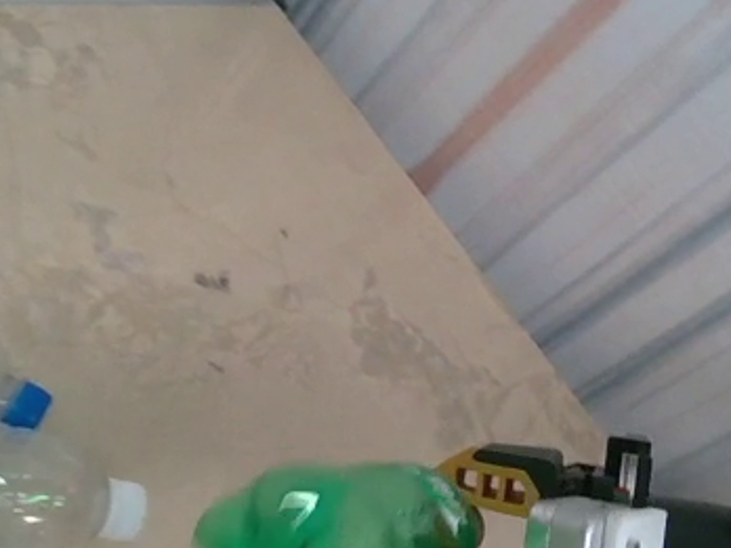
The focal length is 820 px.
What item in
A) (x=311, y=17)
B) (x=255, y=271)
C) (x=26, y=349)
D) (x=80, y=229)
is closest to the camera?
(x=26, y=349)

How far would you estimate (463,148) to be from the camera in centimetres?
89.1

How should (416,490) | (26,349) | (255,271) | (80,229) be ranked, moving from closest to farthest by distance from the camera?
(416,490) → (26,349) → (80,229) → (255,271)

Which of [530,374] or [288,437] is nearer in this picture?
[288,437]

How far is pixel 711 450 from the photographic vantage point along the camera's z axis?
816 millimetres

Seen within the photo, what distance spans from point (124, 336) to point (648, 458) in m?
0.327

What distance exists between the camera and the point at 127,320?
526 mm

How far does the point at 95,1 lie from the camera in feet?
2.309

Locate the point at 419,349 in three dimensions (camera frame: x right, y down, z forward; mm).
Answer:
(45, 65, 695)

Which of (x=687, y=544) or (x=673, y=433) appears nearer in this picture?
(x=687, y=544)

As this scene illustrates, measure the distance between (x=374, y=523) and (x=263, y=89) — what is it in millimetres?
598

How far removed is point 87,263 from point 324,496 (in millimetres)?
343

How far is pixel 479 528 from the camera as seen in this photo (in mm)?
320

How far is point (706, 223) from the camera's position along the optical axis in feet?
2.536

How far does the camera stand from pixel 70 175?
56.9 centimetres

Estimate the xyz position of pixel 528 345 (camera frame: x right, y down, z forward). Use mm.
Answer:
(160, 71, 809)

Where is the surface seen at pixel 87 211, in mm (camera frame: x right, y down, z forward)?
(-189, -42, 559)

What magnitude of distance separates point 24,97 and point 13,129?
0.115 feet

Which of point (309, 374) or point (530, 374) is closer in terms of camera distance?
point (309, 374)

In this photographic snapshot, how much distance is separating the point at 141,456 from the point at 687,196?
1.833 feet

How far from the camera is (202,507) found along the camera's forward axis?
18.76 inches

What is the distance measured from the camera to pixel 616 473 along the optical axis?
1.092 feet

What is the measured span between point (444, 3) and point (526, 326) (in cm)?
34.9
